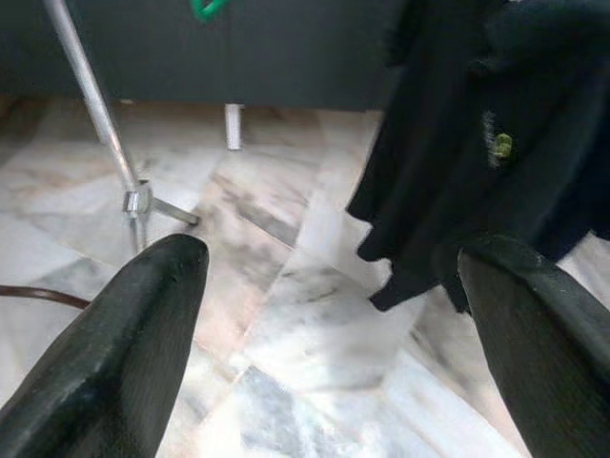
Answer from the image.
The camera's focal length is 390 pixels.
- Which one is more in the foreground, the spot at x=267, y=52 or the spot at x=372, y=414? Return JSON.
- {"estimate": "spot at x=372, y=414"}
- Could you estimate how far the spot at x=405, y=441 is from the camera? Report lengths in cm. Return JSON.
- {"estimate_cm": 70.3}
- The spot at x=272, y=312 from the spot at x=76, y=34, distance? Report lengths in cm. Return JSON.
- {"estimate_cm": 60.0}
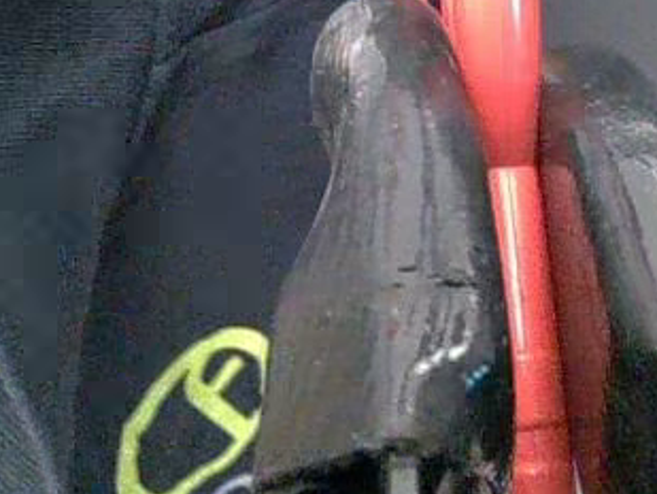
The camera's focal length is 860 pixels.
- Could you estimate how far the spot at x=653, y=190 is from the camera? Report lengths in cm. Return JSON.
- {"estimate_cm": 6.3}
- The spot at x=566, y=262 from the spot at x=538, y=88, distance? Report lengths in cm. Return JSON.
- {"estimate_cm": 2.1}
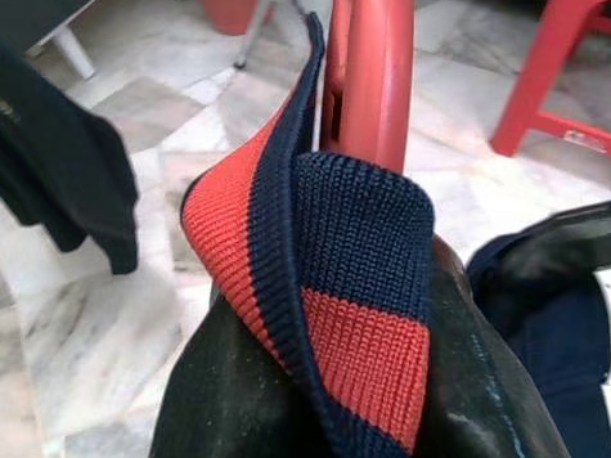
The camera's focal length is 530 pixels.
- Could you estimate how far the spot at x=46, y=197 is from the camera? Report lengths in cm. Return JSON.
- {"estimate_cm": 76.1}
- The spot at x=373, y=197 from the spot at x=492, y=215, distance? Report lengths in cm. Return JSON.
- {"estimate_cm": 104.3}
